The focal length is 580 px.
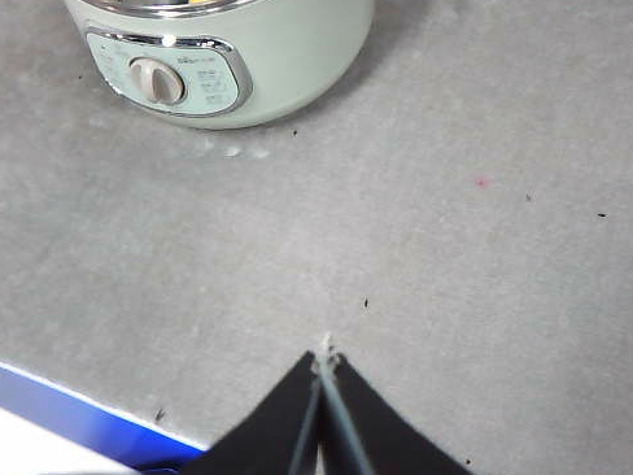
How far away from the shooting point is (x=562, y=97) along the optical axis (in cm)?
47.6

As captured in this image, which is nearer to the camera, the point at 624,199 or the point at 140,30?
the point at 140,30

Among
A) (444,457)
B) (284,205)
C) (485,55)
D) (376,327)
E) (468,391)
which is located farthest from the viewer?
(485,55)

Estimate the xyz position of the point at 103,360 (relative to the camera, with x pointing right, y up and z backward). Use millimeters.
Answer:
(-153, -88, -422)

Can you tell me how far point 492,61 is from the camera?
1.644ft

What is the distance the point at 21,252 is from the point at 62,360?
10.2 centimetres

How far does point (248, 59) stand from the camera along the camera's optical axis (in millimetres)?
412

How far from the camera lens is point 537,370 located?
1.258 ft

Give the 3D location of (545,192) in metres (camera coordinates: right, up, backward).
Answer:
(0.173, 0.034, -0.441)

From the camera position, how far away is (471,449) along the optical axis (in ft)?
1.204

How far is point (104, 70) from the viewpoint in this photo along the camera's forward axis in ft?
1.481

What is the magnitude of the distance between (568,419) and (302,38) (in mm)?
313

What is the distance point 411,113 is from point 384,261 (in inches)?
5.36

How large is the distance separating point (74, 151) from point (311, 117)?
205 millimetres

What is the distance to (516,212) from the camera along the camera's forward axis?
1.431 ft

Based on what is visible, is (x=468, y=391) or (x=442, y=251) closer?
(x=468, y=391)

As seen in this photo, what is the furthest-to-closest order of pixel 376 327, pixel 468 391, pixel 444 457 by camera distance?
pixel 376 327
pixel 468 391
pixel 444 457

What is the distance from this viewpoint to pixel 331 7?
16.58 inches

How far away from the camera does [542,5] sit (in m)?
0.522

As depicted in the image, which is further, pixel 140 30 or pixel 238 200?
pixel 238 200

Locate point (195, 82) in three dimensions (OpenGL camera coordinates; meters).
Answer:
(-0.086, 0.110, -0.418)

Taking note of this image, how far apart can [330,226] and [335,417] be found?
0.350m

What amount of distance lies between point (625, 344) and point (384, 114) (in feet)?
0.826
